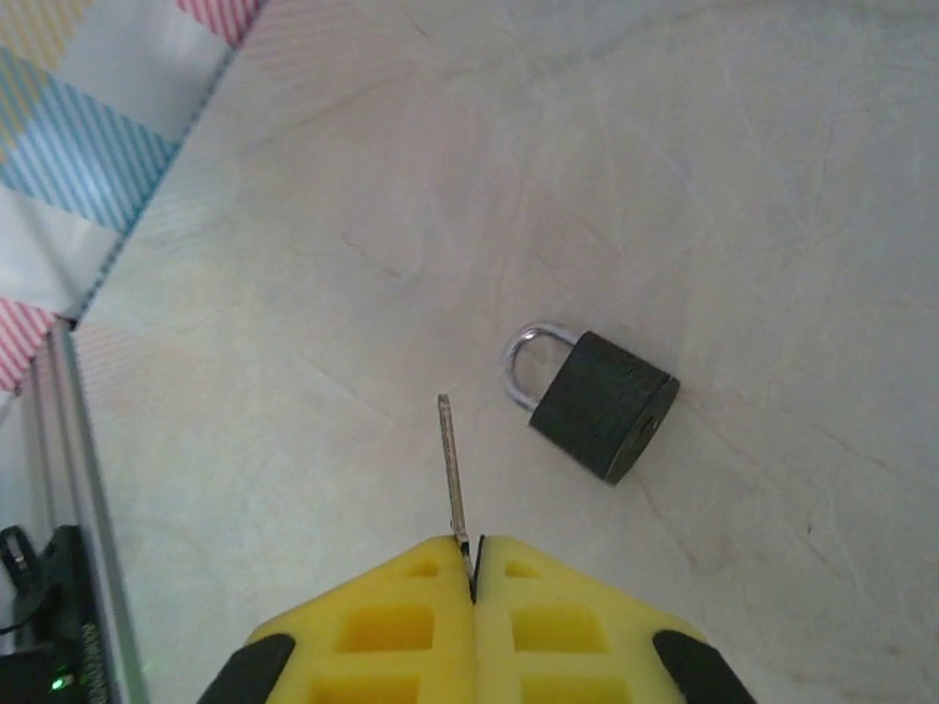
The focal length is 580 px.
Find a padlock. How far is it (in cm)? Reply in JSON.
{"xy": [608, 399], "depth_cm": 14.5}
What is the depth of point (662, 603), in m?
0.137
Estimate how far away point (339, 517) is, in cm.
21.1
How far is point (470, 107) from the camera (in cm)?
23.0
